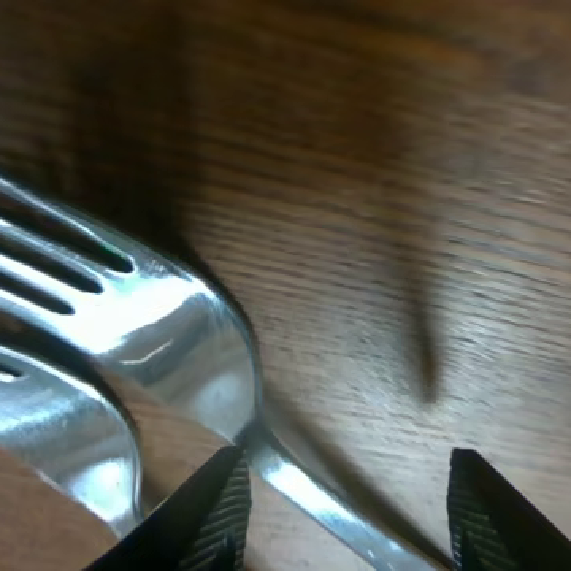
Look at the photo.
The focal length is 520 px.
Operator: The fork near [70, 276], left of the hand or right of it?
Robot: Easy: left.
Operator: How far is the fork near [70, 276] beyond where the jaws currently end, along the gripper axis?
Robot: Approximately 0.3 inches.
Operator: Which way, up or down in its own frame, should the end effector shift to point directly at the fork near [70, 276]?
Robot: Move the gripper up.
